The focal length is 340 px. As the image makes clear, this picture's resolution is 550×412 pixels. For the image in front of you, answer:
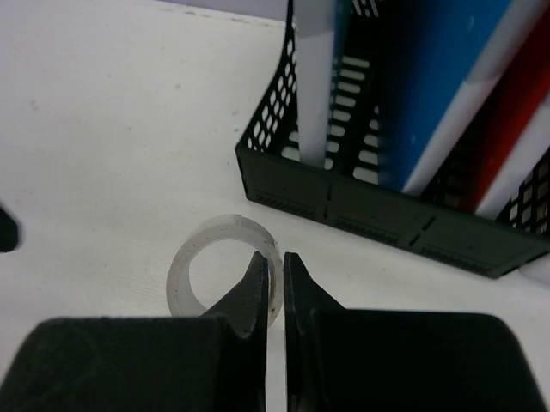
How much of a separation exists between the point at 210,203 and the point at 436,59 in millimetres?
237

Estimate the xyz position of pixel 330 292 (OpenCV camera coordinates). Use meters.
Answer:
(0.046, 0.076, 0.306)

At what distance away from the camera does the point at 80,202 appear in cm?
35.5

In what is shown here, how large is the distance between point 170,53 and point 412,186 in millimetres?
379

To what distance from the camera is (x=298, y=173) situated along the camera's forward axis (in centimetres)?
27.4

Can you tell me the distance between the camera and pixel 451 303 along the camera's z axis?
298mm

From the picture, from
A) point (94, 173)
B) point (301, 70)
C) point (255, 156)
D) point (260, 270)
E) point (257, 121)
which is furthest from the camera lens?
point (94, 173)

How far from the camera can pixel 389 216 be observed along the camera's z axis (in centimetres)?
28.0

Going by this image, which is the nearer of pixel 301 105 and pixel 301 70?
pixel 301 70

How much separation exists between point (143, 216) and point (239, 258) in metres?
0.111

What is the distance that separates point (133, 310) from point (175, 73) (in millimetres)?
303

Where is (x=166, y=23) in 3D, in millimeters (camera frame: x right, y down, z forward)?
(-165, -270, 489)

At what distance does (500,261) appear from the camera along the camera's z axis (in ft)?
0.903

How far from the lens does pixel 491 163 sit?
0.748 ft

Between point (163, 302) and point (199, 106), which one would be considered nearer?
point (163, 302)

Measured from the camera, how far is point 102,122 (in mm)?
406

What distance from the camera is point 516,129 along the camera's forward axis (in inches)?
7.71

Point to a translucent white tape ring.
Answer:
(210, 266)
